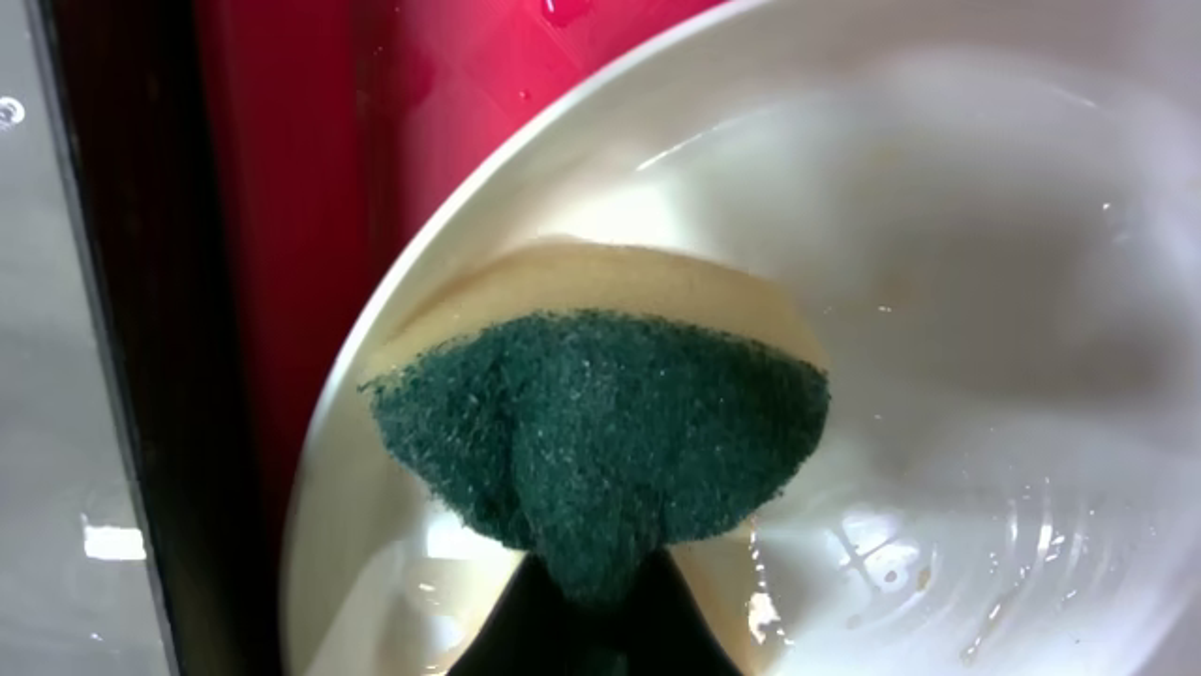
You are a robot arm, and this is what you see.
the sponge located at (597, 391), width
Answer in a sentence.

The real width of the sponge located at (597, 391) is roughly 4.9 centimetres.

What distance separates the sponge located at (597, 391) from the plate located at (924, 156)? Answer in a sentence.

The real-world distance between the sponge located at (597, 391) and the plate located at (924, 156) is approximately 5.9 centimetres.

